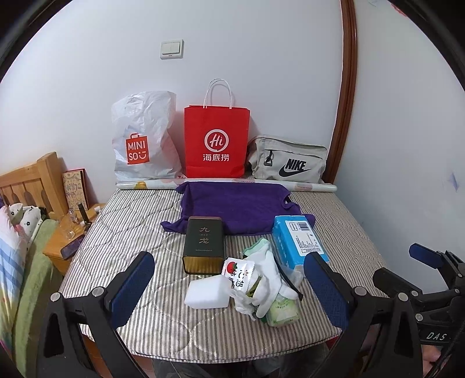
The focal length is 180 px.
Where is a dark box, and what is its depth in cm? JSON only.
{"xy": [204, 248], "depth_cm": 33.1}
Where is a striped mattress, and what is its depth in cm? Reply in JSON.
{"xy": [162, 328], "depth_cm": 24.0}
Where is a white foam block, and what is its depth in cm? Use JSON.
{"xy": [210, 292], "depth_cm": 26.7}
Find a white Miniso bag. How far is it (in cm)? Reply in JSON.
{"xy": [146, 154], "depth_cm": 53.2}
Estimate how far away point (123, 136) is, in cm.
50.3
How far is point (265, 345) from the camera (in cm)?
23.1
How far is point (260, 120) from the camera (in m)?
0.698
